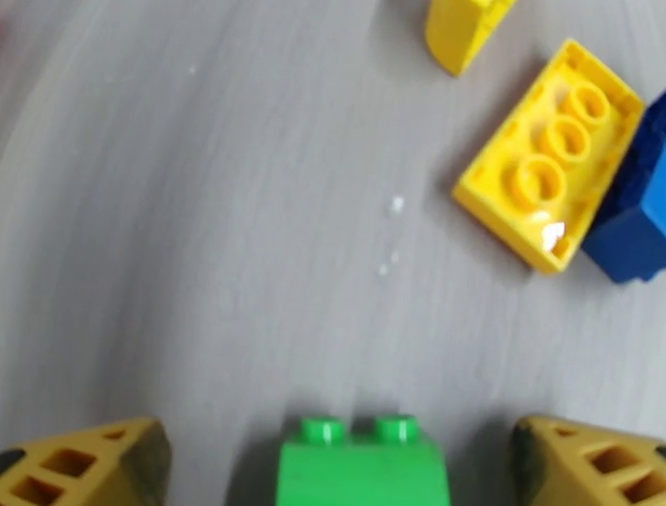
For this image, is the camera closer to the small green plastic brick at (x=361, y=501) or not, when compared with the surface at (x=44, y=328)?

yes

How far is the surface at (x=200, y=245) from where the picture was taken (centimeters)?

10.5 cm

How far off is the surface at (x=434, y=154) from whoever took this picture (centimeters)?

10.9 cm

Depth ordering question: the surface at (x=383, y=432) in front of the surface at (x=318, y=58) relative to the camera?

yes

